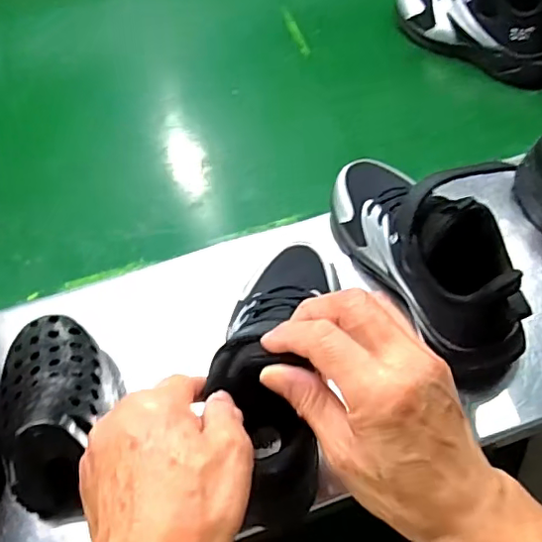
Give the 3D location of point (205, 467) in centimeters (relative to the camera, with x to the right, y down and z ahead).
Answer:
(-3.0, 9.2, 26.0)

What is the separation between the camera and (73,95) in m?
0.670

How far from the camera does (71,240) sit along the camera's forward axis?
1.809 feet

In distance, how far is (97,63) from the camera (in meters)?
0.697

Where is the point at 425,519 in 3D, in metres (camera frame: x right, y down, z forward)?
(0.073, 0.117, 0.253)

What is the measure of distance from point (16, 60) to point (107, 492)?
60.7cm

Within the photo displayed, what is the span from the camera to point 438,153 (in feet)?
1.916

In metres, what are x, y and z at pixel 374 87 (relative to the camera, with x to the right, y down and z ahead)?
(0.115, -0.200, 0.635)

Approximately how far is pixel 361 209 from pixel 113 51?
420 millimetres

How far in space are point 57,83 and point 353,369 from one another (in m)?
0.569

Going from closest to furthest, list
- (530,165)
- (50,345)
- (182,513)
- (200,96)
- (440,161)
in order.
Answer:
(182,513) → (50,345) → (530,165) → (440,161) → (200,96)

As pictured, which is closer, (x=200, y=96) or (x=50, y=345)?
(x=50, y=345)

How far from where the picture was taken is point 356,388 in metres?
0.257

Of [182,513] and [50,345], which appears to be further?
[50,345]

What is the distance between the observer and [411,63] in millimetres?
642

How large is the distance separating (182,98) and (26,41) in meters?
0.225

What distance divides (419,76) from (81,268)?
407 mm

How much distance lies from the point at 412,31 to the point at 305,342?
0.510 m

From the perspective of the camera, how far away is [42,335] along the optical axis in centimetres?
40.2

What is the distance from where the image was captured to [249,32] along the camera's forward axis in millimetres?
704

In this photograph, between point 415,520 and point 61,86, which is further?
point 61,86

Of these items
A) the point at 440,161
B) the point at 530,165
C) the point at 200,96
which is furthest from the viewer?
the point at 200,96

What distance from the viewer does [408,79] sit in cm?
63.2
